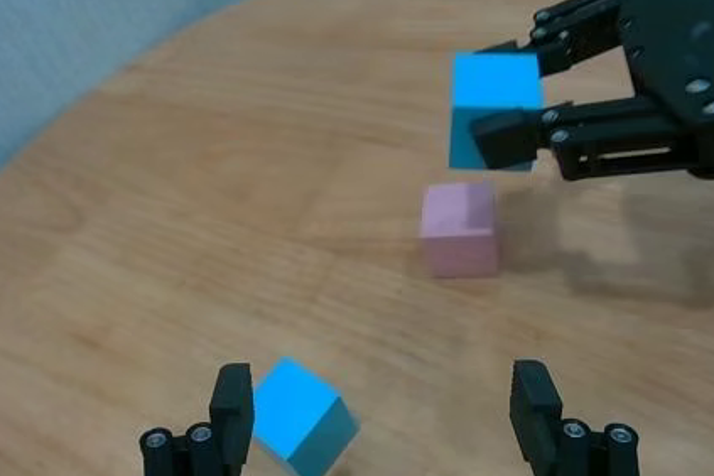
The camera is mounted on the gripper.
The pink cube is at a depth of 11 inches.
